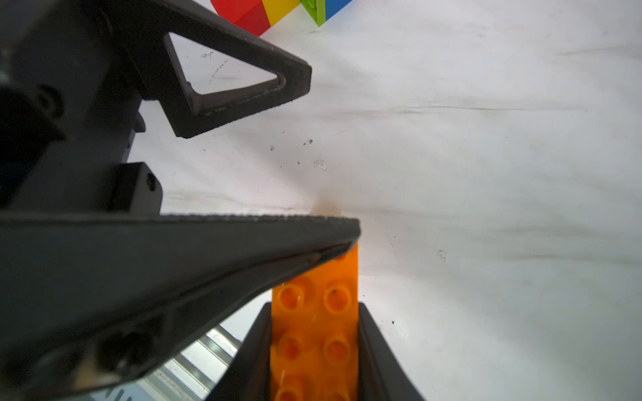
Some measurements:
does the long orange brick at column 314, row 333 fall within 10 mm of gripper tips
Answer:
nope
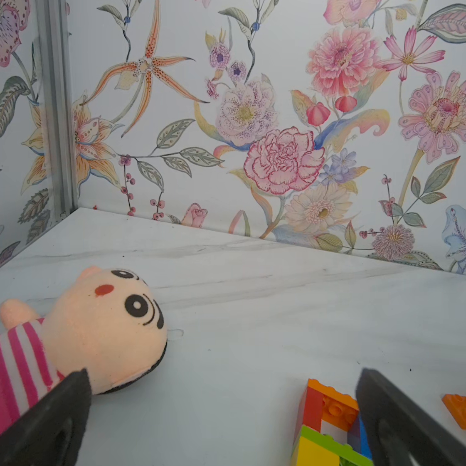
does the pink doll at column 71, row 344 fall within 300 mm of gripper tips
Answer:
yep
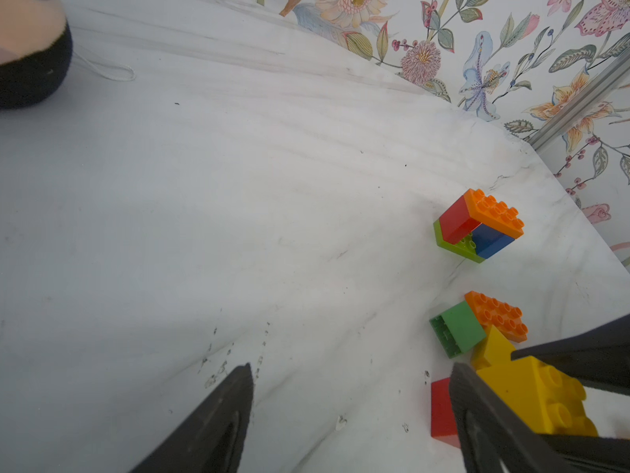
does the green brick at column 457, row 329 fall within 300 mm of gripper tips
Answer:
yep
